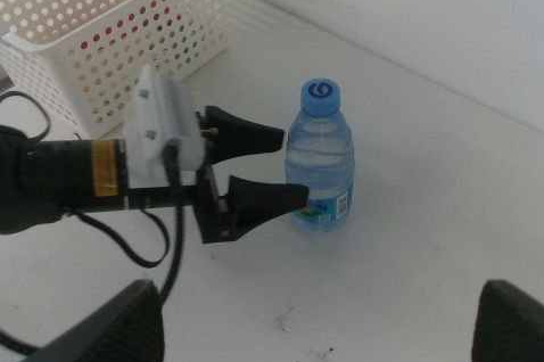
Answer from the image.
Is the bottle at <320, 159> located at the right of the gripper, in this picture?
Yes
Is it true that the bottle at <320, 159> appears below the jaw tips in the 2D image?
No
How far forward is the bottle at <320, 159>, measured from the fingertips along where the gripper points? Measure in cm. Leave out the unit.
31.6
